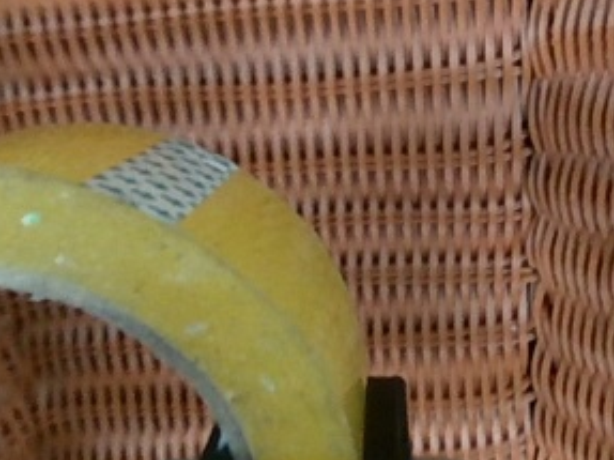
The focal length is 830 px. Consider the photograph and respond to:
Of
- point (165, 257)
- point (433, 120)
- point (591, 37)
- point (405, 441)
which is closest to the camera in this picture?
point (165, 257)

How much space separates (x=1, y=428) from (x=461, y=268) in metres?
0.156

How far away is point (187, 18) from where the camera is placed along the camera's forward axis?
0.237m

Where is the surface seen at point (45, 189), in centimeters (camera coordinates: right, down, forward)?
(-3.5, -0.6, 11.5)

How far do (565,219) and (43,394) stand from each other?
0.588ft

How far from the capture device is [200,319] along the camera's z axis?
12.0 cm

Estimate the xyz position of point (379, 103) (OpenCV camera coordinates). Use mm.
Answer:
(22, -37, 240)

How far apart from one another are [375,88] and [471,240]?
55 mm

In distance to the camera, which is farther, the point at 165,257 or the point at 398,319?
the point at 398,319

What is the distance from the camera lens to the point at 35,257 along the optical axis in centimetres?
11.9

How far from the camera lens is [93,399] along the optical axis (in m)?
0.289

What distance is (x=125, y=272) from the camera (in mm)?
118

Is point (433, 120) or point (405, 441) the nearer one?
point (405, 441)

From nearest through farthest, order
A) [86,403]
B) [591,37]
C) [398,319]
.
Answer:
[591,37] → [398,319] → [86,403]

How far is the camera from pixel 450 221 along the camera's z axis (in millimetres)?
250

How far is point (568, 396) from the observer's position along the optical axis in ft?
0.805

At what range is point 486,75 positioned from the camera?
9.11 inches

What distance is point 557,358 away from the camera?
24.7cm

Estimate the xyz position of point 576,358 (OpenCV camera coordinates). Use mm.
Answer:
(77, 36, 237)

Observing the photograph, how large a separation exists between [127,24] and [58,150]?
12.2 cm

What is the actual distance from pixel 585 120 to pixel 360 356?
0.097m

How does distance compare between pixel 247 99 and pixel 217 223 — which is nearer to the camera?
pixel 217 223

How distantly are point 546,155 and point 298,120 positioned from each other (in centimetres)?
7.3
